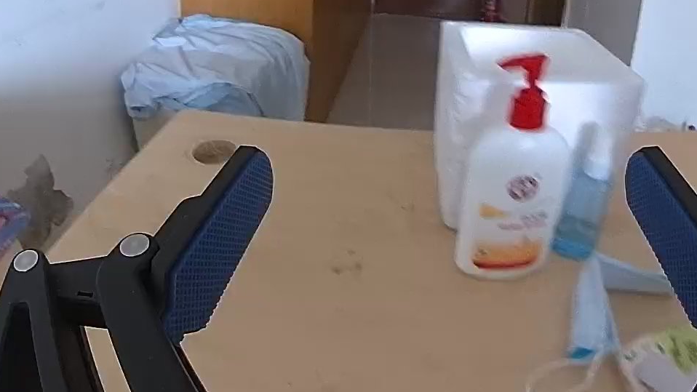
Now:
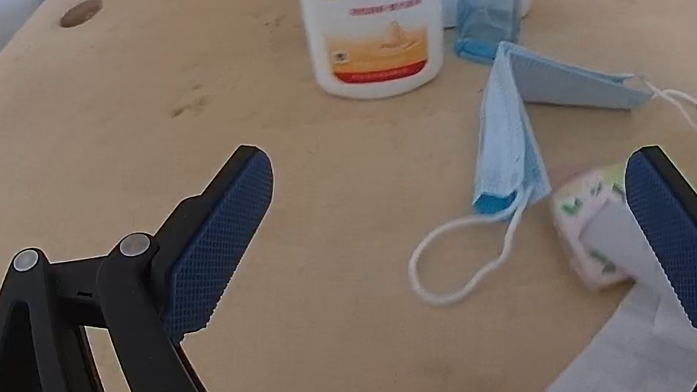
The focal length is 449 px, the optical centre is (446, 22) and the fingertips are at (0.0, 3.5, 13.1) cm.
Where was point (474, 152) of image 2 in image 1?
[569, 320]
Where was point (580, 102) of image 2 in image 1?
[642, 290]
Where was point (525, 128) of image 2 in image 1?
[606, 308]
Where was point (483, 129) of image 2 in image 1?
[577, 307]
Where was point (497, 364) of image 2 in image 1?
out of view
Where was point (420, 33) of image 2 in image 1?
[538, 241]
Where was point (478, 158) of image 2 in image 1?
[573, 325]
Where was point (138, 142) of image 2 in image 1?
[308, 289]
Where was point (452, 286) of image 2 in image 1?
out of view
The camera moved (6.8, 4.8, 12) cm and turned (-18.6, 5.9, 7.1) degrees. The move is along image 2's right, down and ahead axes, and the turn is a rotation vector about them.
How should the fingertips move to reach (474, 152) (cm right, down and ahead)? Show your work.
Match in image 1: (569, 320)
Lens distortion: too large to triangulate
Estimated depth ≈ 23.6 cm
Right of the camera ≈ 1.5 cm
Down from the camera ≈ 7.0 cm
From the fingertips = (right, down, depth) − fingertips = (1.5, 7.0, 23.6) − (0.0, 3.5, 13.1) = (1.5, 3.5, 10.5) cm
Would the fingertips close on that exact spot? no
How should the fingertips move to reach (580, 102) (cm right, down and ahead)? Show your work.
Match in image 1: (642, 290)
Lens distortion: too large to triangulate
Estimated depth ≈ 25.6 cm
Right of the camera ≈ 8.0 cm
Down from the camera ≈ 4.7 cm
From the fingertips = (right, down, depth) − fingertips = (8.0, 4.7, 25.6) − (0.0, 3.5, 13.1) = (8.0, 1.2, 12.5) cm
Would the fingertips close on that exact spot? no
